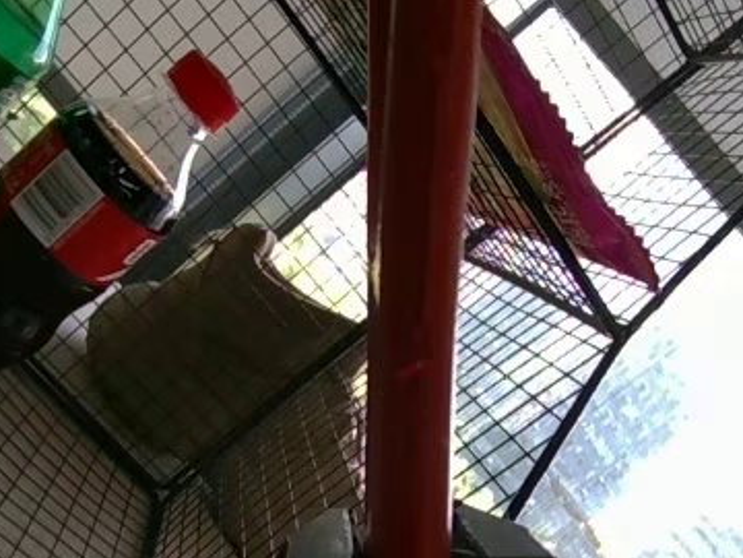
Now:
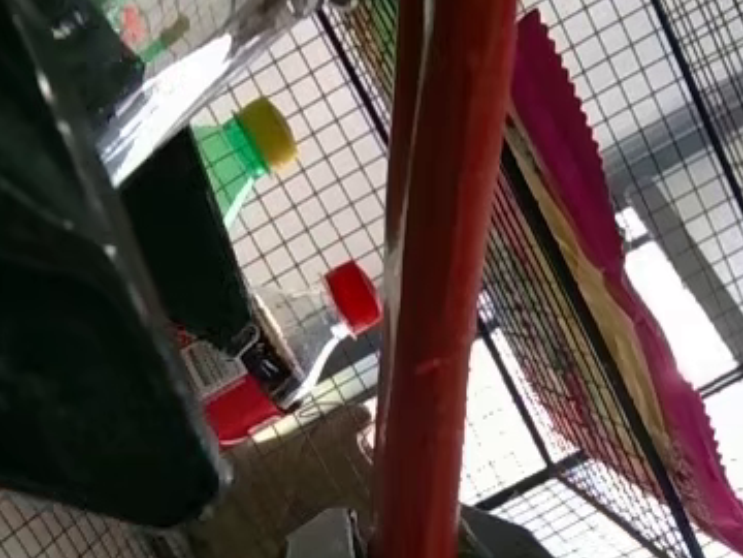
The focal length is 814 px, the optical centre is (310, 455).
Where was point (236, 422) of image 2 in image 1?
[108, 254]
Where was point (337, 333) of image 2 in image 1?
[198, 139]
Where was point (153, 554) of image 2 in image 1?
[64, 415]
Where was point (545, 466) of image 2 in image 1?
hidden
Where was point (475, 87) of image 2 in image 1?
on the gripper
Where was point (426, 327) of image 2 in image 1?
on the gripper
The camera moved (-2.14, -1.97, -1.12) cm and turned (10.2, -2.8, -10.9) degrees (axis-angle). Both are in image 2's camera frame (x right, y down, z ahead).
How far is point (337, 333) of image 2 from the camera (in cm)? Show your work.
In image 1: (198, 139)
Lens distortion: small
Without the rotation = (198, 139) rotated by (-10.2, 2.8, 10.9) degrees = (288, 286)
Disparity in x = 288 - 337 = -49 px
Pixels from centre = 288 - 310 = -22 px
Depth = (focal length · move right - pixels from centre · move ahead) / disparity = (814 · (-2.14) - (-22) · (-1.12)) / (-49) = (-1741.96 - 24.64) / (-49) = -1766.6 / (-49) = 36.1 cm
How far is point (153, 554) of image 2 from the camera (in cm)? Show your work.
In image 1: (64, 415)
Lens distortion: small
Without the rotation = (64, 415) rotated by (-10.2, 2.8, 10.9) degrees = (104, 517)
Disparity in x = 104 - 153 = -49 px
Pixels from centre = 104 - 310 = -206 px
Depth = (focal length · move right - pixels from centre · move ahead) / disparity = (814 · (-2.14) - (-206) · (-1.12)) / (-49) = (-1741.96 - 230.72) / (-49) = -1972.68 / (-49) = 40.3 cm
